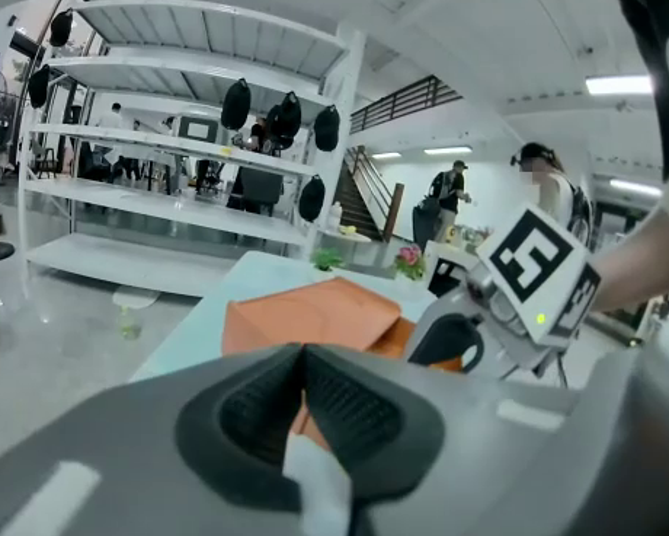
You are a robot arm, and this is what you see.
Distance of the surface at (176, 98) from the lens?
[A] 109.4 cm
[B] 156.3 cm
A
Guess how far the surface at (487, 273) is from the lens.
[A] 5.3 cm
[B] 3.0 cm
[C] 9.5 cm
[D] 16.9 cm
D
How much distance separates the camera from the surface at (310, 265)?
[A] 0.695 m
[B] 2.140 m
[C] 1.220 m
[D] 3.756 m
A
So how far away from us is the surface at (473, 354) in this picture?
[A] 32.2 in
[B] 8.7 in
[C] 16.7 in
C
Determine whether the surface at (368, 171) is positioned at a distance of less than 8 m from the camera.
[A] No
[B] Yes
B
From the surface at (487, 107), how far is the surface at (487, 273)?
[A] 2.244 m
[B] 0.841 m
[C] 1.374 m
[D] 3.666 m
D
